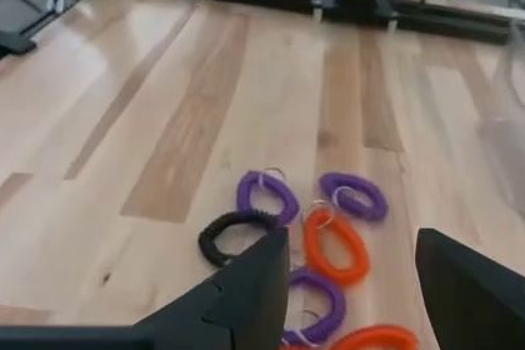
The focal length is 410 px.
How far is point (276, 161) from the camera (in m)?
0.35
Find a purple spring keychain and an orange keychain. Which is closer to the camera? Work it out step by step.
Purple spring keychain: at (315, 334), depth ~ 23.3 cm
Orange keychain: at (323, 219), depth ~ 30.1 cm
Depths: 23.3 < 30.1
Answer: purple spring keychain
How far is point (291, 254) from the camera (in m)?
0.28
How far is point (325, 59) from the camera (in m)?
0.49
